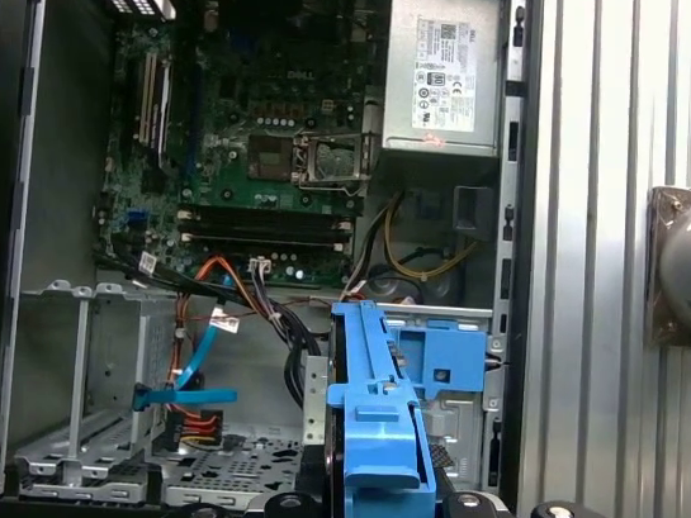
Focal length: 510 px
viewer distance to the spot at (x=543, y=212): 511mm
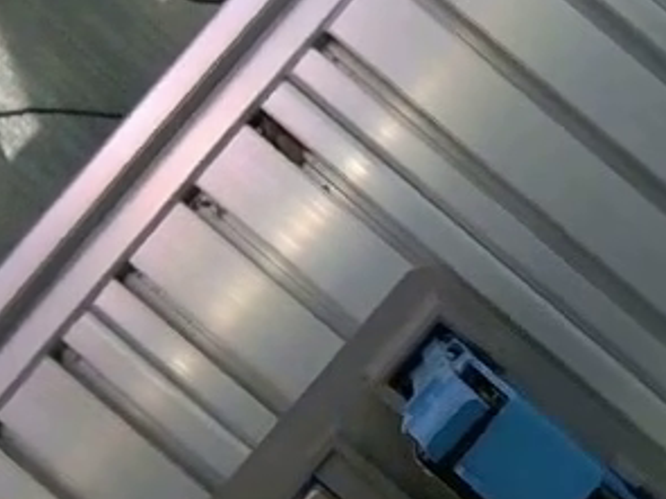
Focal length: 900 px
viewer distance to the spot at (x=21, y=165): 1231mm
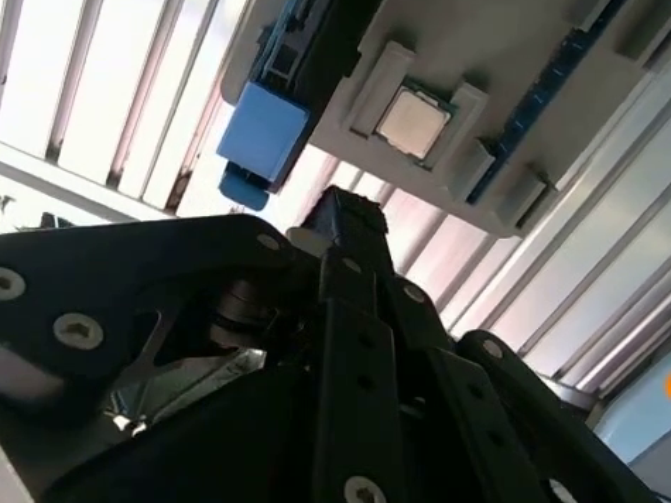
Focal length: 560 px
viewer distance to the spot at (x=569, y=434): 103mm
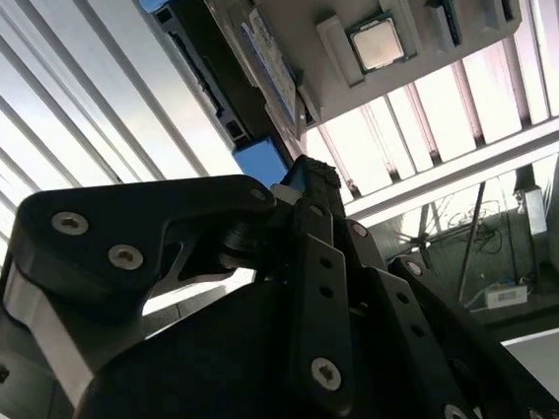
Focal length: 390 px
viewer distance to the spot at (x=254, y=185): 115mm
